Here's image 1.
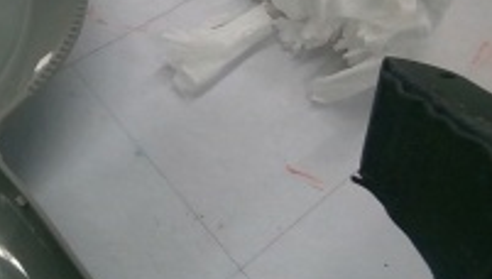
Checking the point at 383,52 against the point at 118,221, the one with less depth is the point at 118,221.
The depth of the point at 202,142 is 18.3 centimeters.
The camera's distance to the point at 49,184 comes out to 15.9 centimeters.
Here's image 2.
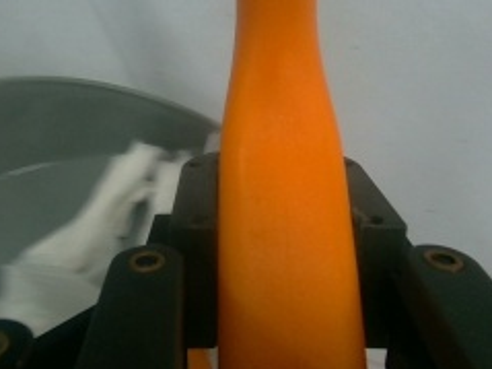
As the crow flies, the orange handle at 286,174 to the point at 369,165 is 8.7 centimeters.
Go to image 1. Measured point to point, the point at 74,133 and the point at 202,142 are 4.3 centimeters apart.
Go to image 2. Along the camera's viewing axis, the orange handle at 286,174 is 7.8 centimeters out.
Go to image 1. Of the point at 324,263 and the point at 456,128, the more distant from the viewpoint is the point at 324,263.
